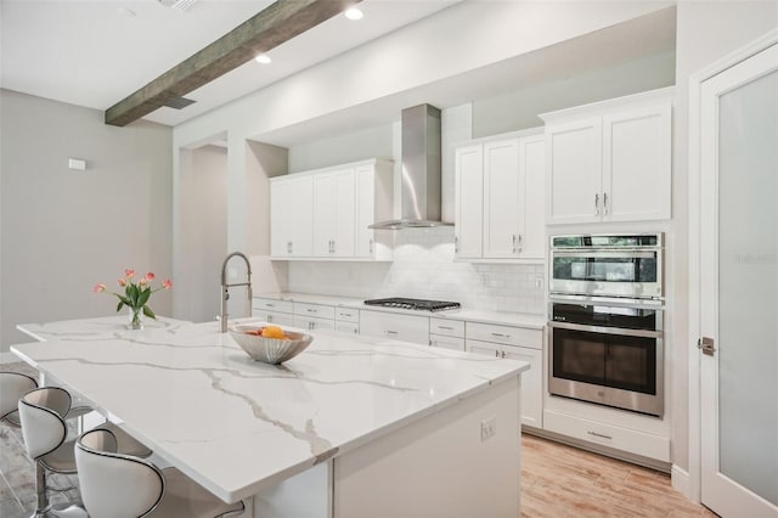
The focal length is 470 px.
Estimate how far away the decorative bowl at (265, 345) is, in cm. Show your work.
Edge pixels: (229, 331), (312, 341)
Physical size ≈ 34.9 cm
Apparent size = √((312 - 229)² + (341 - 331)²) = 84 px
Depth = focal length · physical size / apparent size = 470 · 34.9 / 84 = 195.3 cm
